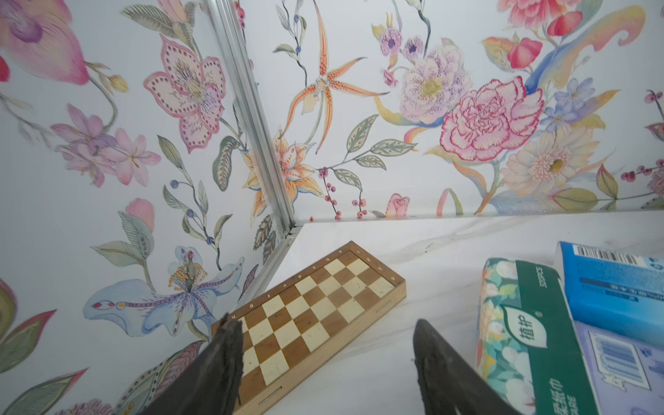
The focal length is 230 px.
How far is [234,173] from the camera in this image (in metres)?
0.46

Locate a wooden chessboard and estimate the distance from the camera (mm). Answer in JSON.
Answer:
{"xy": [315, 305], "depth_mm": 300}

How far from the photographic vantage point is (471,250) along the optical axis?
1.217 feet

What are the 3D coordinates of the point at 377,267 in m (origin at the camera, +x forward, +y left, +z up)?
(0.337, -0.070, -0.088)

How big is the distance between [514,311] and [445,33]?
0.39 metres

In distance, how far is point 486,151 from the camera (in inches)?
17.08

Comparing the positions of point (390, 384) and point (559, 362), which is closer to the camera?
point (559, 362)

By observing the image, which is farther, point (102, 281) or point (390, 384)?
point (102, 281)

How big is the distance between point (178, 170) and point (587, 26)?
2.058ft

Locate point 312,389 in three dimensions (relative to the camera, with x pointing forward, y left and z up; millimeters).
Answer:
(247, 17, -186)

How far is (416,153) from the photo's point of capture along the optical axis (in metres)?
0.47

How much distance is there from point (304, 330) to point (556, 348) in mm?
221

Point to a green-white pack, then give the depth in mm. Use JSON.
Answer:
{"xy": [528, 334], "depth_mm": 163}

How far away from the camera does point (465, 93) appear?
15.95 inches

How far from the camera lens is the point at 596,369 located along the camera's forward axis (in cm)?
16.7

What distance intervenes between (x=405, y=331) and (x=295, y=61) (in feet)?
1.51

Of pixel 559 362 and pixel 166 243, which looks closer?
pixel 559 362

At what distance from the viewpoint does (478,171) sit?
1.477 feet

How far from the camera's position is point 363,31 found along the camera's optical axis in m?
0.40
